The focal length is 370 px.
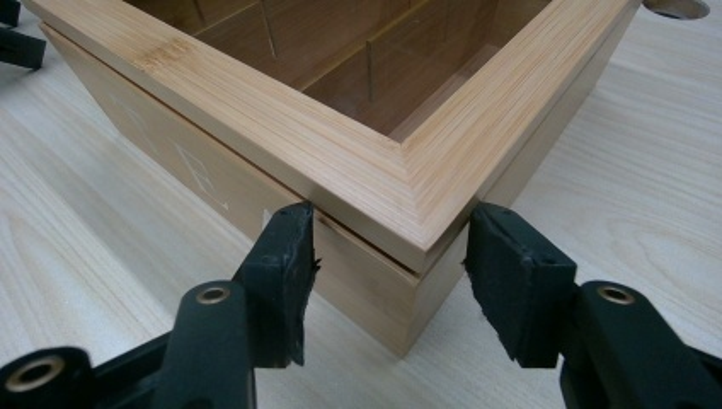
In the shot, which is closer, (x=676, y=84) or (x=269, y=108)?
(x=269, y=108)

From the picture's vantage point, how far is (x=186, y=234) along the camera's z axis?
0.20m

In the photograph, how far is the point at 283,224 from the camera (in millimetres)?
81

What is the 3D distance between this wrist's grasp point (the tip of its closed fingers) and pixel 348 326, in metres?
0.07

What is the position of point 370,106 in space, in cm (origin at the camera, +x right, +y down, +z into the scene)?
(0.5, -5.0, 18.9)

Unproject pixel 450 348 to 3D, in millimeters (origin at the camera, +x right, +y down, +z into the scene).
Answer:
(38, 61, 155)

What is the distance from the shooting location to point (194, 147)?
14.5 cm

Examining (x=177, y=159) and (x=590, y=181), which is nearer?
(x=177, y=159)

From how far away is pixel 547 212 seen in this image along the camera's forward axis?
0.19 meters

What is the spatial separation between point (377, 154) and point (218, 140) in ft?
0.18

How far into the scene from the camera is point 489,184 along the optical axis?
0.294 feet

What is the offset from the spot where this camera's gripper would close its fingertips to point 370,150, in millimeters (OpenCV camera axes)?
(-6, -19, -25)

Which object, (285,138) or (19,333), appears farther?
(19,333)

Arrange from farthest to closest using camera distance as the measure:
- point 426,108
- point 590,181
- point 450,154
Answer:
point 426,108
point 590,181
point 450,154

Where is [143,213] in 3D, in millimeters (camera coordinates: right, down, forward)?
(-120, 5, 204)

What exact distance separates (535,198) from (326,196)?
0.15m

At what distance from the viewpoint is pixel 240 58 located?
0.660ft

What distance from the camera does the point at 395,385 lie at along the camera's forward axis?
0.485 feet

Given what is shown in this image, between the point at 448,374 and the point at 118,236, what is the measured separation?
0.586ft

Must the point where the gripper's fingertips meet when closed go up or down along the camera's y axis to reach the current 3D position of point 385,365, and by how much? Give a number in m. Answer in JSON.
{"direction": "down", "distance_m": 0.060}

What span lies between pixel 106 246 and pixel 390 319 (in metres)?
0.16

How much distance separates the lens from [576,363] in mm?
67

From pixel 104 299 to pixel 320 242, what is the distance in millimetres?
134

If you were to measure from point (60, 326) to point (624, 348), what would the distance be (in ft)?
0.69

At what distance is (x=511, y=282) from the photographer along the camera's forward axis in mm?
74

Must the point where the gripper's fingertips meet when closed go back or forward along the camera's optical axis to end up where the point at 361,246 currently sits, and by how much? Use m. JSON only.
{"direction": "back", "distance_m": 0.025}

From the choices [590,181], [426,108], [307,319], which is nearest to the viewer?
[307,319]
